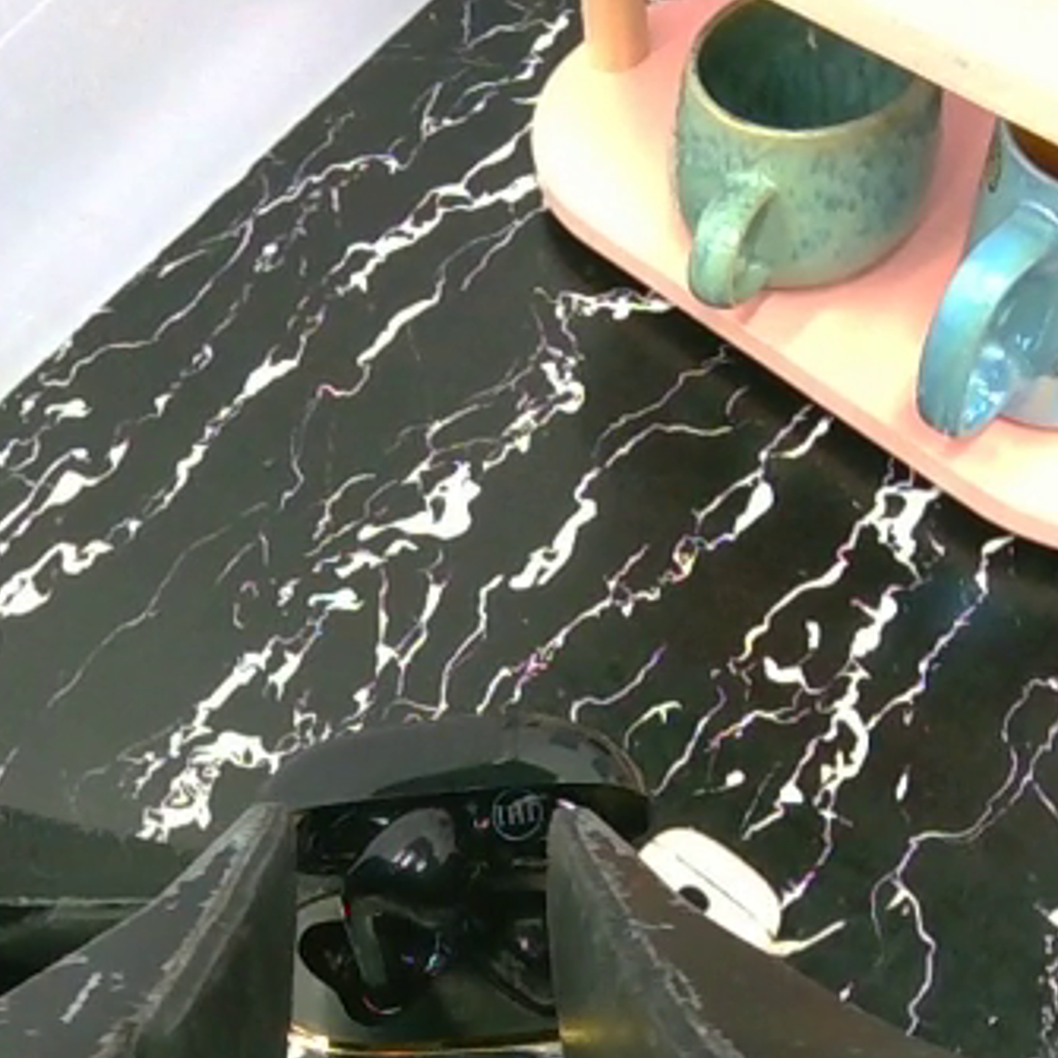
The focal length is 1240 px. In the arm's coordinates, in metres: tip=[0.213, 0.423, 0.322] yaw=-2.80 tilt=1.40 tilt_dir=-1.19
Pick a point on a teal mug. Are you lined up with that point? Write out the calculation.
Teal mug: pixel (803, 134)
Where the gripper would land if it went straight down: (425, 860)
Error right in the picture ~ 0.104 m
Error up in the picture ~ 0.334 m
Picture right, in the arm's axes = (cos(yaw), sin(yaw)) = (cos(-2.80), sin(-2.80)) = (-0.942, -0.335)
Picture up, in the arm's axes = (-sin(yaw), cos(yaw)) = (0.335, -0.942)
Move = error right * picture right + error up * picture up = 0.104 * (-0.942, -0.335) + 0.334 * (0.335, -0.942) = (0.014, -0.349) m
Target = tip + move = (0.213, 0.423) + (0.014, -0.349) = (0.227, 0.074) m
Length of the move = sqrt(0.014**2 + (-0.349)**2) = 0.349 m
Lined up (within 0.02 m)? 0.349 >= 0.02, so no
